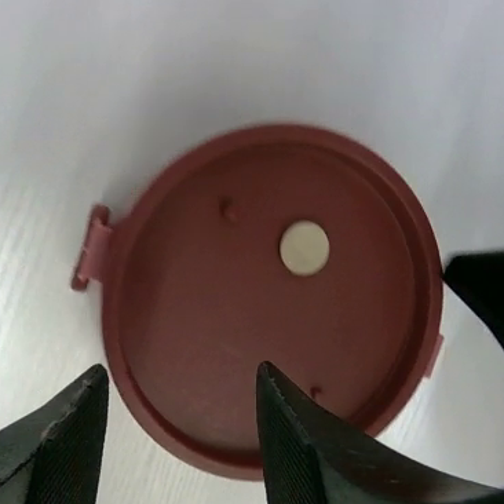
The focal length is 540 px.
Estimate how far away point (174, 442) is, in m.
0.21
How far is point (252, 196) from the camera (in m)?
0.21
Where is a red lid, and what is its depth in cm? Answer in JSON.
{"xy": [280, 247], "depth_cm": 21.6}
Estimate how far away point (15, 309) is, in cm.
25.9
